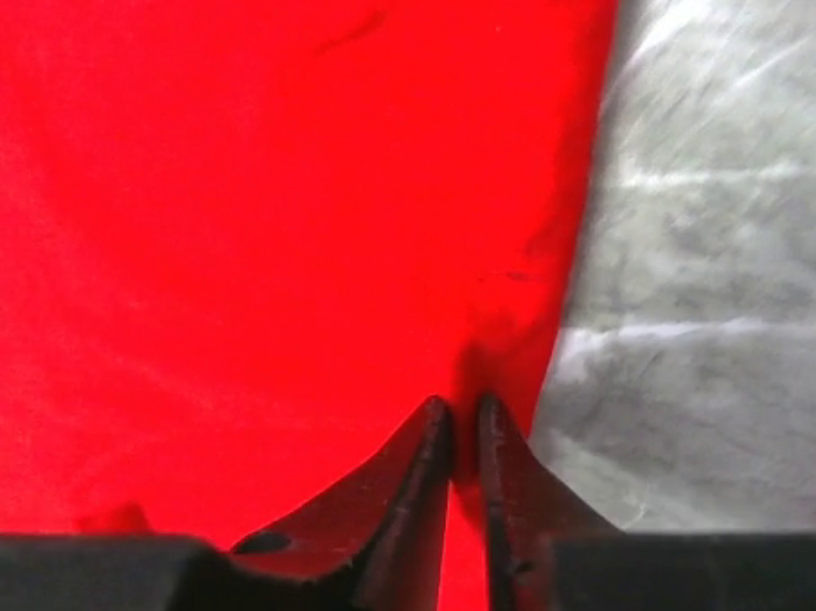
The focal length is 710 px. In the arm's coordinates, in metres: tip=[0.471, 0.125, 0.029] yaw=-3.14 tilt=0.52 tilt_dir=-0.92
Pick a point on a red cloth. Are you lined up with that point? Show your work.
Red cloth: pixel (245, 157)
Where the gripper would land: (475, 393)
Offset right in the picture ~ -0.053 m
Offset up in the picture ~ 0.047 m
Picture right, in the arm's axes = (cos(yaw), sin(yaw)) = (cos(-3.14), sin(-3.14)) = (-1.000, -0.002)
Picture up, in the arm's axes = (-sin(yaw), cos(yaw)) = (0.002, -1.000)
Move = offset right * picture right + offset up * picture up = -0.053 * (-1.000, -0.002) + 0.047 * (0.002, -1.000) = (0.053, -0.047) m
Goal = tip + move = (0.471, 0.125) + (0.053, -0.047) = (0.524, 0.078) m
Distance to move = sqrt(0.053**2 + (-0.047)**2) = 0.071 m
Lined up (within 0.02 m)? 0.071 >= 0.02, so no
